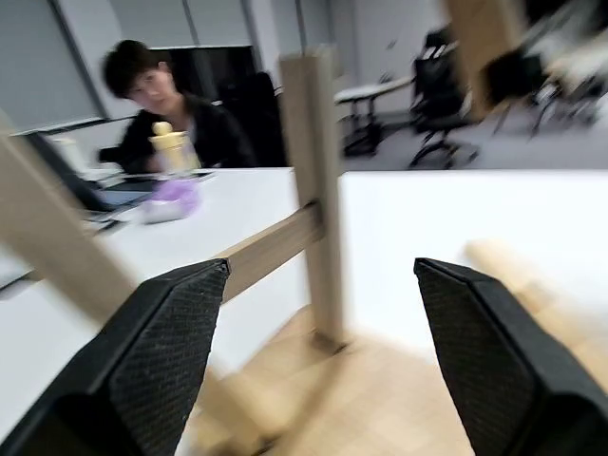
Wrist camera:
Q: If you measured straight from pixel [393, 376] to pixel [274, 367] with a ruler, what would you get (mm)? Return JSON.
A: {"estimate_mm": 94}
Q: Seen from the camera, which is farther off, pixel [274, 367] or pixel [328, 112]? Return JSON.
A: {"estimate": "pixel [274, 367]"}
Q: Check whether the distance from the camera to pixel [350, 381] exceeds 90 mm. Return JSON.
A: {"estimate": true}
